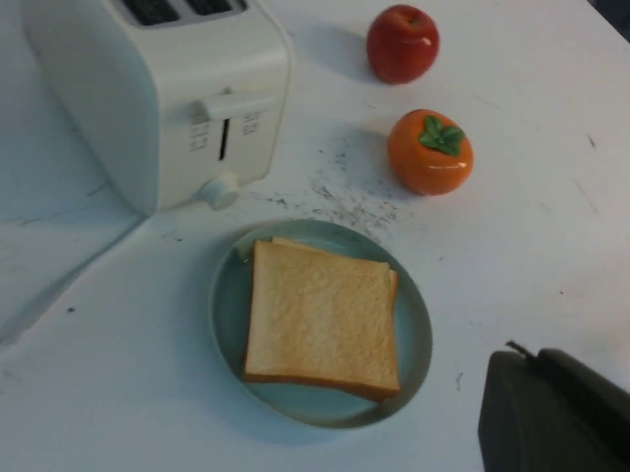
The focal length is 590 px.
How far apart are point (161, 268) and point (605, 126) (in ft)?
2.089

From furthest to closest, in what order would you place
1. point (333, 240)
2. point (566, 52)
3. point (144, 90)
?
point (566, 52)
point (333, 240)
point (144, 90)

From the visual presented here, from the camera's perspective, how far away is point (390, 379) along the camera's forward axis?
1.431ft

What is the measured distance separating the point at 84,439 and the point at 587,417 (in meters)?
0.353

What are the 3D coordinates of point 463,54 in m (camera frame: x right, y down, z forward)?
(0.193, -0.237, 0.783)

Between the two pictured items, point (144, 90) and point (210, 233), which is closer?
point (144, 90)

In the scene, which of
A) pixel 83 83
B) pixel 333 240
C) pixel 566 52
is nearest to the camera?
pixel 83 83

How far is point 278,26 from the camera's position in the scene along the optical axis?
1.341ft

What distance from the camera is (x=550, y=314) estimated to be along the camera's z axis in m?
0.583

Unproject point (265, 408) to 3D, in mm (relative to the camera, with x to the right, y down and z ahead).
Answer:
(-35, 121, 413)

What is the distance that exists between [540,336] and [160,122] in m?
0.396

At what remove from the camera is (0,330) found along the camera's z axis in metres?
0.392

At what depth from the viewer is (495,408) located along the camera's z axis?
10.9cm

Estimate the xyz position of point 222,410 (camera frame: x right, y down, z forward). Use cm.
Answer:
(-6.5, 12.3, 41.4)

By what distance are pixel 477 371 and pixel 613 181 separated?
0.372 meters

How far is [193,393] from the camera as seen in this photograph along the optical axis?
0.413 metres

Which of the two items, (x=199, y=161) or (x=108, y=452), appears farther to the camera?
(x=199, y=161)

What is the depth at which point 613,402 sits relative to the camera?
9.8 cm

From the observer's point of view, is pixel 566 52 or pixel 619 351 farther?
pixel 566 52

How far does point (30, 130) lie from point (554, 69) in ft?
2.243

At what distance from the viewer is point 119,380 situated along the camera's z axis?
0.401 m

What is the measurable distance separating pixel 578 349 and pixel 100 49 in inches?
19.22

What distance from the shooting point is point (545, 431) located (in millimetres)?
90
